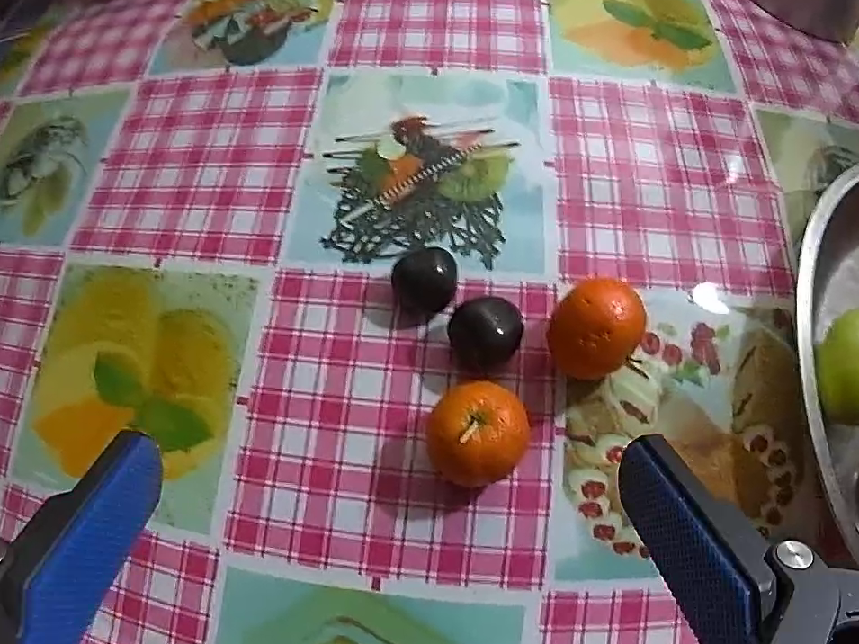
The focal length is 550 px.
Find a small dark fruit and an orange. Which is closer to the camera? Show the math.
Small dark fruit: pixel (423, 278), depth ≈ 21.4 cm
Orange: pixel (598, 323), depth ≈ 17.8 cm
Comparison: 17.8 < 21.4
Closer: orange
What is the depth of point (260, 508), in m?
0.196
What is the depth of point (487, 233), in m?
0.239
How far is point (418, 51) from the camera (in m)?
0.291
